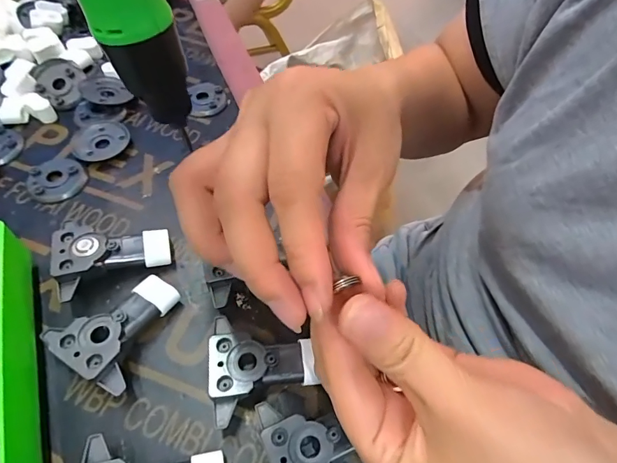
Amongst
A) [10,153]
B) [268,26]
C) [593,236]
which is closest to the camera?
[593,236]

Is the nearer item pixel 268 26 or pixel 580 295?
pixel 580 295

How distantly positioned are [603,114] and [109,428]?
294 millimetres

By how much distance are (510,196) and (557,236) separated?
0.034 metres

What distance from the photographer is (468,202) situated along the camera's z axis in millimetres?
358

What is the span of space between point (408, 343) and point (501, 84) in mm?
214

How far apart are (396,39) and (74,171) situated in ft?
1.815

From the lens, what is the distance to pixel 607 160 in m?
0.181

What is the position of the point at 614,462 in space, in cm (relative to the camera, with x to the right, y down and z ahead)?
(11.1, 8.4, 14.2)

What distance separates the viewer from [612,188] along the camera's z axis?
182 millimetres

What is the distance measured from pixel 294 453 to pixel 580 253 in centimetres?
17.2

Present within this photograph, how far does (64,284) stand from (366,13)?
701mm

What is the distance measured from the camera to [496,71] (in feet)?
0.874

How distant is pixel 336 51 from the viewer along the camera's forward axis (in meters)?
0.737

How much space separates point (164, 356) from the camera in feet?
0.800

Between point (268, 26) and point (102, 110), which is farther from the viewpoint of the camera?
point (268, 26)

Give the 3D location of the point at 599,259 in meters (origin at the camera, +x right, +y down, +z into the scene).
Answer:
(0.142, 0.014, 0.191)

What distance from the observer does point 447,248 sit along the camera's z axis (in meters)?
0.341

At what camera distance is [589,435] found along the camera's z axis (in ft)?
0.475

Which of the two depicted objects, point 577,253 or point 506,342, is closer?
point 577,253

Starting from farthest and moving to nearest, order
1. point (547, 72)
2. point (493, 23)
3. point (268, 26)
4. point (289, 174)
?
point (268, 26) > point (493, 23) > point (547, 72) > point (289, 174)

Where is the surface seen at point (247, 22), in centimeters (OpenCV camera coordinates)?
(-15.9, -55.4, 108.0)

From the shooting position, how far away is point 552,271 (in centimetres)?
21.4
